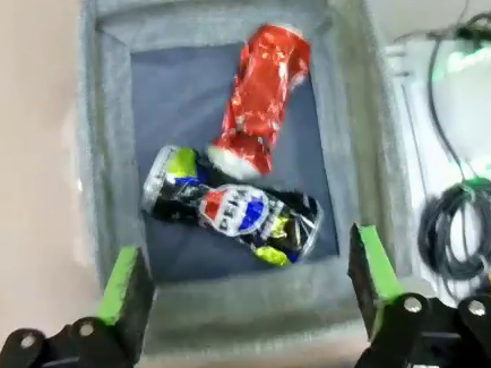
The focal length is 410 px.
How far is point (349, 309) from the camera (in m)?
0.309
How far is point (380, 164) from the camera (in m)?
0.310
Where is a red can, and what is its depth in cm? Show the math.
Position in the image: (277, 54)
Endpoints: (231, 174), (289, 26)
Size in the image = sqrt((289 - 231)^2 + (174 - 26)^2) = 159 px
True size: about 12.8 cm
Depth = focal length * true size / size in the image = 410 * 12.8 / 159 = 33.0 cm
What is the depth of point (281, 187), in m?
0.347
